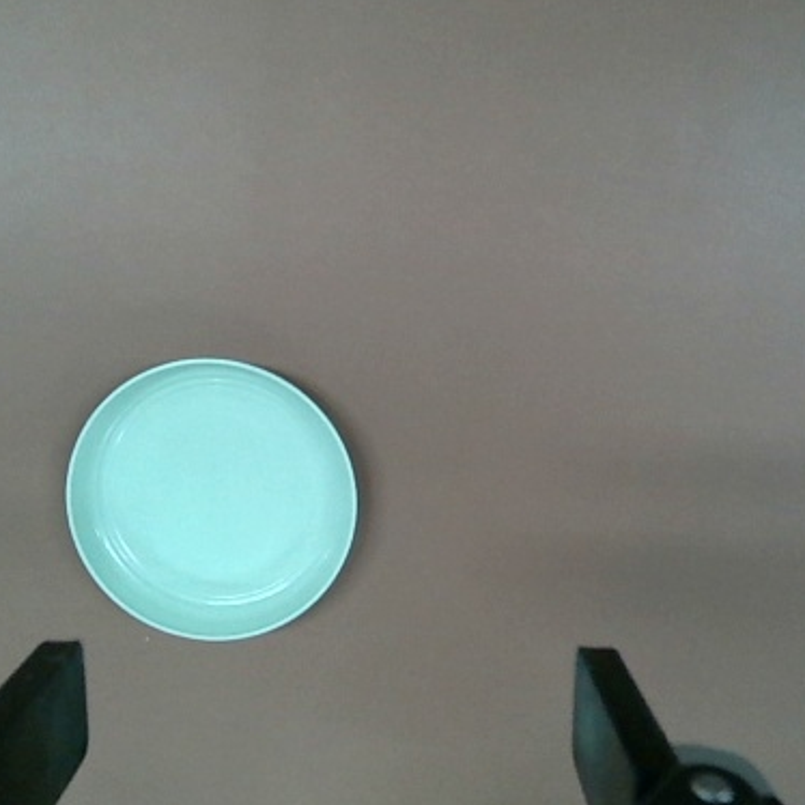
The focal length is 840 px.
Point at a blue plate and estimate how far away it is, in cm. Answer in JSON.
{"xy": [212, 500], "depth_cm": 58.7}
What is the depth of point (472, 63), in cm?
55.1
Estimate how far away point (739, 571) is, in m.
0.595
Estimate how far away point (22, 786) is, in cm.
12.4
